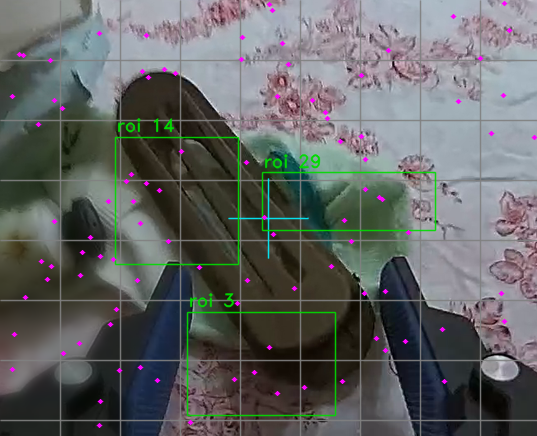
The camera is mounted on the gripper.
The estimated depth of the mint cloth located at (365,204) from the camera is 5.6 in.
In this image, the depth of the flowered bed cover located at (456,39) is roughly 7.3 in.
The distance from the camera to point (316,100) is 7.0 in.
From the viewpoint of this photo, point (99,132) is 6.4 in away.
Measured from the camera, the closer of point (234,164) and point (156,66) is point (234,164).
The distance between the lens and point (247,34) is 7.9 in.
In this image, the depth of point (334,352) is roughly 4.8 in.
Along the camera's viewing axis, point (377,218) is 5.5 in out.
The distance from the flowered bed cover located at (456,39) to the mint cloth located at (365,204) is 3.6 in.
